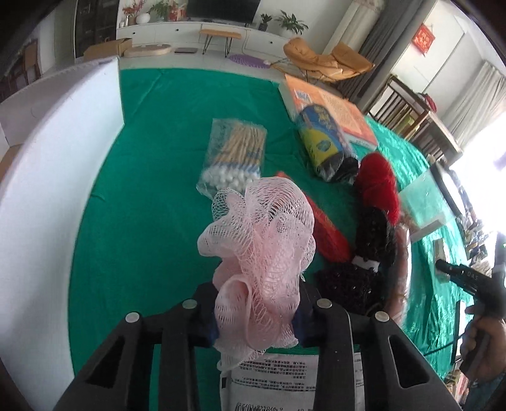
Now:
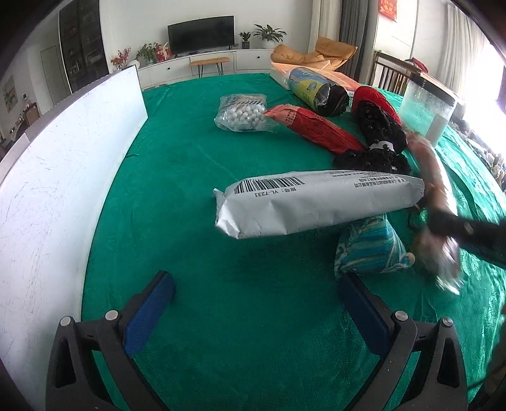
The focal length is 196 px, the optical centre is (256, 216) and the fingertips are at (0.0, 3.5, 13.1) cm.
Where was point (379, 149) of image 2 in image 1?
[365, 270]
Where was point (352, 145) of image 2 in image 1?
[340, 254]
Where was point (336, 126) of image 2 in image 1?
[332, 227]
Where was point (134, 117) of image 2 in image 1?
[105, 133]
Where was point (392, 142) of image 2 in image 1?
[380, 261]
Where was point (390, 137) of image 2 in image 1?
[380, 256]
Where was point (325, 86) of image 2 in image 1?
[339, 155]
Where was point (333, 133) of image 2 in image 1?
[326, 238]
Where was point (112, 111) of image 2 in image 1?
[76, 142]
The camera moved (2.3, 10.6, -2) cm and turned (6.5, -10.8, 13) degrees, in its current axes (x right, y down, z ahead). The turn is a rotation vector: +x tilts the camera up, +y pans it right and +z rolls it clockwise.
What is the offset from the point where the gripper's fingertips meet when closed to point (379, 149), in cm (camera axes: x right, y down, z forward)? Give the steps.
Same point in image 1: (365, 270)
Lens distortion: too large to triangulate
Depth by eye ≈ 15.5 cm
Right of the camera ≈ 12.0 cm
Down from the camera ≈ -6.6 cm
Offset = (right, down, depth) - fingertips = (12.0, -6.6, 15.5) - (0.0, 3.5, 13.1) = (12.0, -10.1, 2.4) cm
Between the fingers? no
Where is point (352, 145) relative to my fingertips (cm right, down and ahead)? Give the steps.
Same point in image 1: (340, 254)
Lens distortion: too large to triangulate
Depth by eye ≈ 17.8 cm
Right of the camera ≈ 10.2 cm
Down from the camera ≈ -7.4 cm
Offset = (right, down, depth) - fingertips = (10.2, -7.4, 17.8) - (0.0, 3.5, 13.1) = (10.2, -10.9, 4.7) cm
Between the fingers? no
